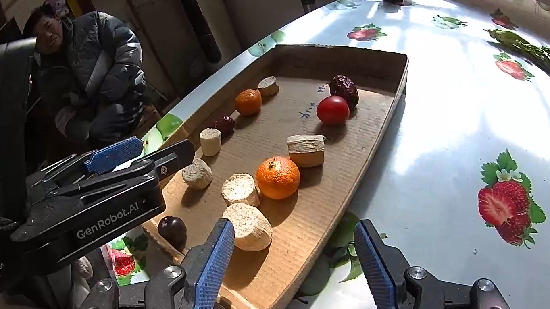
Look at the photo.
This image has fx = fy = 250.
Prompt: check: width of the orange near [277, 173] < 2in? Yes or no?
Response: yes

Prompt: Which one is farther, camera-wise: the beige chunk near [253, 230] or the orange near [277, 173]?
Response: the orange

